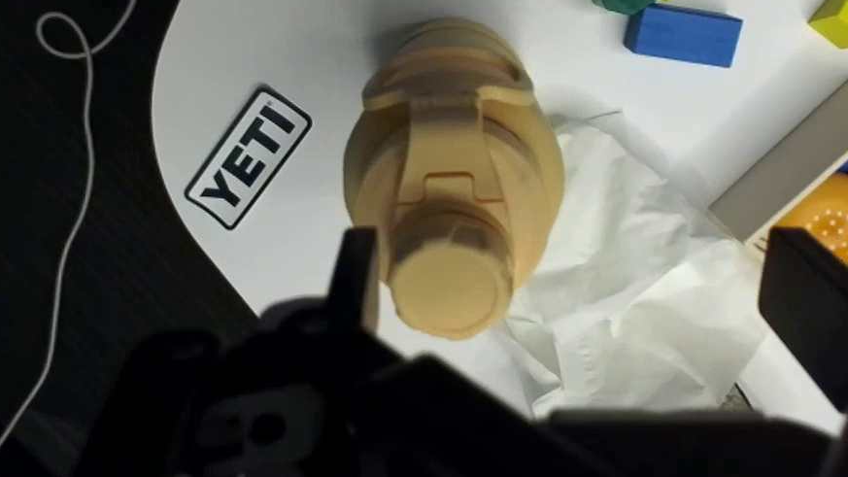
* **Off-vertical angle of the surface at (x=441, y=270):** 89°
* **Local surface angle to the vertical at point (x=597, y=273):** 60°
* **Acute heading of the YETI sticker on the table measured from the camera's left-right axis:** 53°
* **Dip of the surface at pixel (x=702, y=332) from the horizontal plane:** 29°
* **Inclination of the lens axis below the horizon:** 66°
